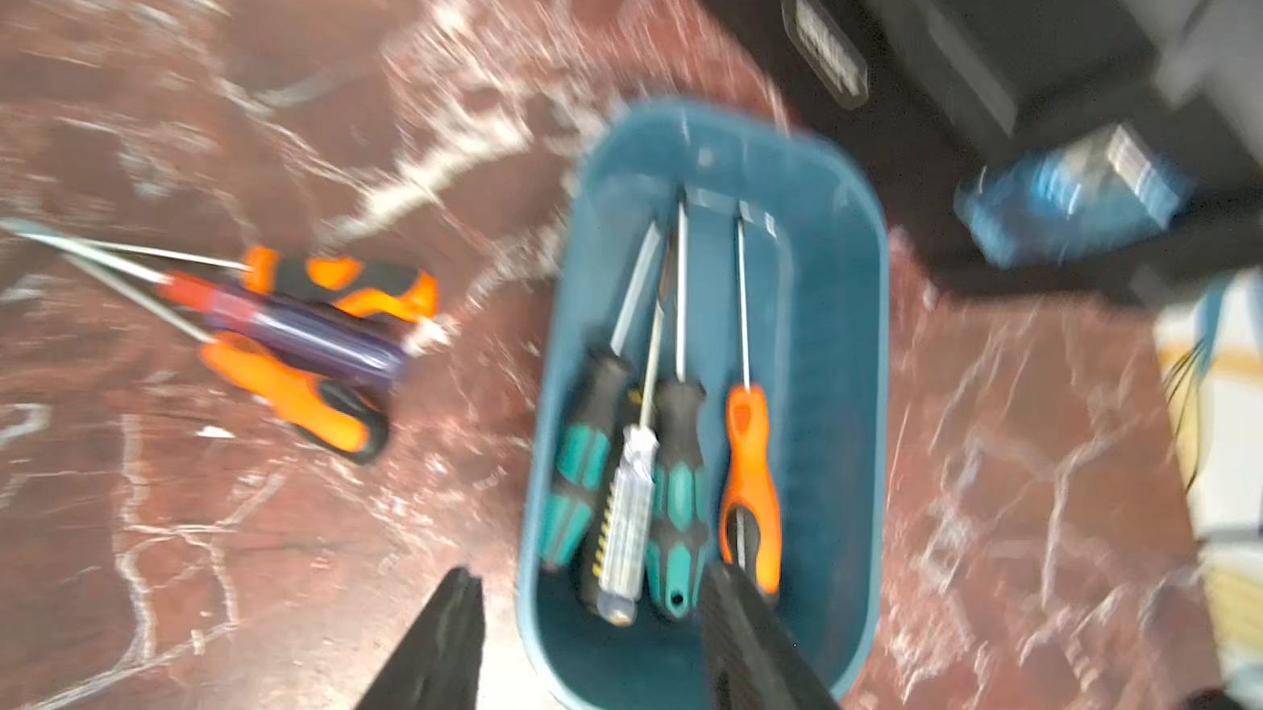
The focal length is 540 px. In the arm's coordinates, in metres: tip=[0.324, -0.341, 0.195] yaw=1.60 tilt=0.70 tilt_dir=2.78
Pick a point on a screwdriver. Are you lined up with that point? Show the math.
Screwdriver: at (751, 512)
Going straight down, the gripper lands at: (475, 454)
Error right in the picture ≈ 0.134 m
Error up in the picture ≈ -0.028 m
Picture right, in the arm's axes = (cos(yaw), sin(yaw)) = (cos(1.60), sin(1.60)) = (-0.029, 1.000)
Picture up, in the arm's axes = (-sin(yaw), cos(yaw)) = (-1.000, -0.029)
Move = error right · picture right + error up · picture up = 0.134 · (-0.029, 1.000) + (-0.028) · (-1.000, -0.029) = (0.024, 0.135) m
Target = tip + move = (0.324, -0.341) + (0.024, 0.135) = (0.348, -0.206) m
Distance to move = √(0.024² + 0.135²) = 0.137 m
Lined up (within 0.02 m)? 0.137 ≥ 0.02, so no
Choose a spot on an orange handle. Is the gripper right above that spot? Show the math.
Orange handle: at (311, 400)
Going straight down, the gripper lands at: (475, 454)
Error right in the picture ≈ -0.072 m
Error up in the picture ≈ 0.025 m
Picture right, in the arm's axes = (cos(yaw), sin(yaw)) = (cos(1.60), sin(1.60)) = (-0.029, 1.000)
Picture up, in the arm's axes = (-sin(yaw), cos(yaw)) = (-1.000, -0.029)
Move = error right · picture right + error up · picture up = -0.072 · (-0.029, 1.000) + 0.025 · (-1.000, -0.029) = (-0.023, -0.073) m
Target = tip + move = (0.324, -0.341) + (-0.023, -0.073) = (0.301, -0.414) m
Distance to move = √((-0.023)² + (-0.073)²) = 0.077 m
Lined up (within 0.02 m)? 0.077 ≥ 0.02, so no
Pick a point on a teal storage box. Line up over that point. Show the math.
Teal storage box: at (628, 676)
Going straight down, the gripper lands at: (475, 454)
Error right in the picture ≈ 0.062 m
Error up in the picture ≈ -0.083 m
Picture right, in the arm's axes = (cos(yaw), sin(yaw)) = (cos(1.60), sin(1.60)) = (-0.029, 1.000)
Picture up, in the arm's axes = (-sin(yaw), cos(yaw)) = (-1.000, -0.029)
Move = error right · picture right + error up · picture up = 0.062 · (-0.029, 1.000) + (-0.083) · (-1.000, -0.029) = (0.081, 0.064) m
Target = tip + move = (0.324, -0.341) + (0.081, 0.064) = (0.405, -0.277) m
Distance to move = √(0.081² + 0.064²) = 0.103 m
Lined up before the move (within 0.02 m)? 0.103 ≥ 0.02, so no
